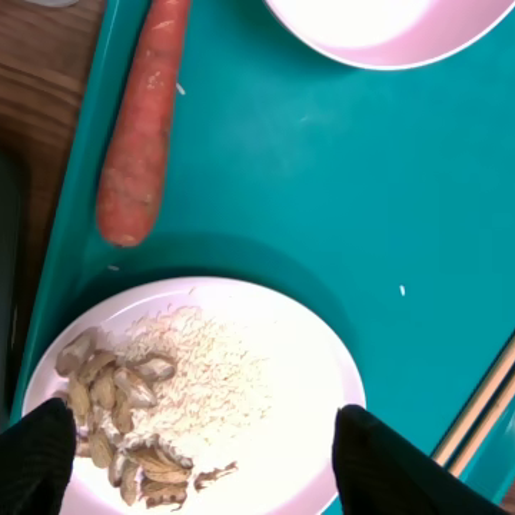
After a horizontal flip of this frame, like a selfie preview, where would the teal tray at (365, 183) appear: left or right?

left

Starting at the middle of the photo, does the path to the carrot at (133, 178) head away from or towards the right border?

away from

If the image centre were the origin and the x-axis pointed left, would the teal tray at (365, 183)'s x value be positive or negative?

negative

